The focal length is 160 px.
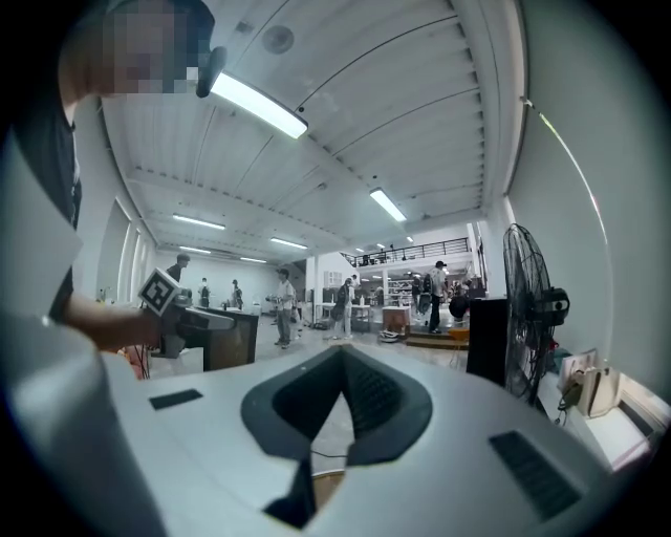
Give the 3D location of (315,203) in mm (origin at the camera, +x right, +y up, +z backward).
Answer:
(-536, 1196, -2936)

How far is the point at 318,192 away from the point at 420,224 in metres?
2.535

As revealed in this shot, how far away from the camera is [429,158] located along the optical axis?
1753 mm

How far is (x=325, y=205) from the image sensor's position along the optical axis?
9.791 ft

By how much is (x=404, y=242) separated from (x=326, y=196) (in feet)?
11.979

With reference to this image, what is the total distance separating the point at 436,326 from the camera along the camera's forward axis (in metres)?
3.116

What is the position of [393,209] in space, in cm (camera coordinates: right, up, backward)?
(86.6, 94.3, -250.5)

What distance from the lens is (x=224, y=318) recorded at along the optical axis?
0.255 m

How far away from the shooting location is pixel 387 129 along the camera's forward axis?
4.608ft

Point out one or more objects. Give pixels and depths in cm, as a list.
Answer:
- dark panel (233,338): 26.6 cm

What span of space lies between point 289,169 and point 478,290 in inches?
171.19

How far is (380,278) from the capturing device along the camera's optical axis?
219.41 inches

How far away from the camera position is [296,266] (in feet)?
18.312

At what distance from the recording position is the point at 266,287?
5358 millimetres

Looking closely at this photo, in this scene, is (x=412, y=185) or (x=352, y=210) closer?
(x=412, y=185)

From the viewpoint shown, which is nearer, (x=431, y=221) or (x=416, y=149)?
(x=416, y=149)

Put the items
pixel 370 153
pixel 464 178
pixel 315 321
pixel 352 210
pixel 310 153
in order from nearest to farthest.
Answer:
pixel 310 153 → pixel 370 153 → pixel 464 178 → pixel 352 210 → pixel 315 321

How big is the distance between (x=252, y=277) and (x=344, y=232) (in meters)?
3.648
